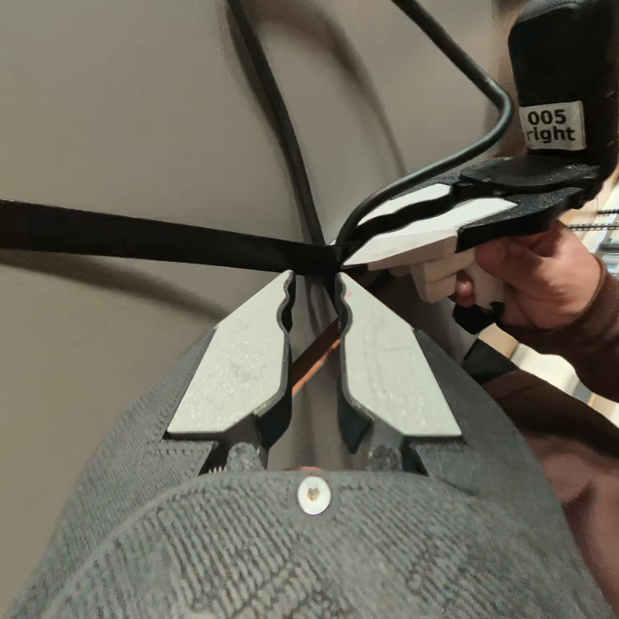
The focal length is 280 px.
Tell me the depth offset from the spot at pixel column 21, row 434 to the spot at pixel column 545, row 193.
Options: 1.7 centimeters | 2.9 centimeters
2.9 centimeters
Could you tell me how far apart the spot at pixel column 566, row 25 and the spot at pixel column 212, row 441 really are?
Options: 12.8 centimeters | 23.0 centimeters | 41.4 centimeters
23.0 centimeters
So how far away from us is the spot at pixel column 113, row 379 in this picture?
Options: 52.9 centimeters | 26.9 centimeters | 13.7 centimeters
13.7 centimeters
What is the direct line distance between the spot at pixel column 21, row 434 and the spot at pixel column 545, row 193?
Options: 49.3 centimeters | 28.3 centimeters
28.3 centimeters
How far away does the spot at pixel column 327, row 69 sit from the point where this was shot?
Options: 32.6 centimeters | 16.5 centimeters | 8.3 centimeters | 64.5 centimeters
16.5 centimeters
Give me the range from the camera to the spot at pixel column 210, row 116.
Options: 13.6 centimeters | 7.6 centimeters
13.6 centimeters
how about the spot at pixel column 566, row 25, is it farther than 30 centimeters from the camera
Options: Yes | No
No
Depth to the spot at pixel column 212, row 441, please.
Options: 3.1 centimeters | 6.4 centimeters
6.4 centimeters
